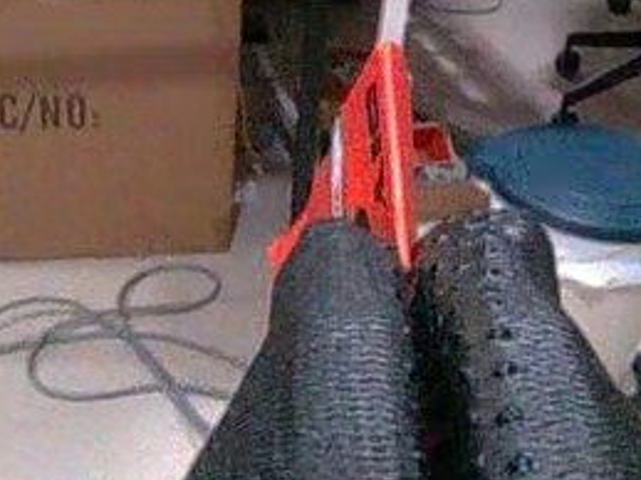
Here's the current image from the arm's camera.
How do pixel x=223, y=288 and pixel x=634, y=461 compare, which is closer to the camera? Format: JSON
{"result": "pixel x=634, y=461"}
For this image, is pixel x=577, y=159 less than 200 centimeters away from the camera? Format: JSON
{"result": true}
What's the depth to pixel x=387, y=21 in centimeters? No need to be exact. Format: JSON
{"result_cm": 118}
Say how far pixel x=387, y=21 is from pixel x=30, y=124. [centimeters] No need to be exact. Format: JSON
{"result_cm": 49}
